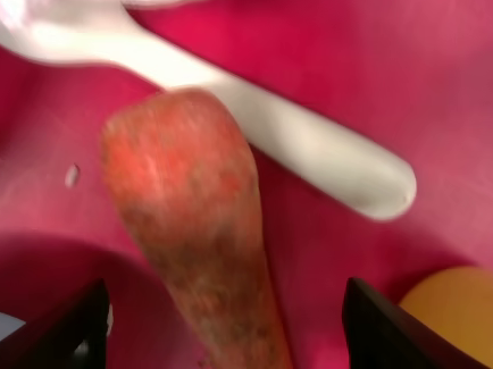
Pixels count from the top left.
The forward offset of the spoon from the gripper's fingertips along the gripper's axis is 3.3 centimeters.
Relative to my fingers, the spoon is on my left.
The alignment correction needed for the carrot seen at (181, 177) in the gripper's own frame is 1.0 centimeters left and 3.3 centimeters up.
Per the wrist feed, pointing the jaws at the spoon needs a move up.
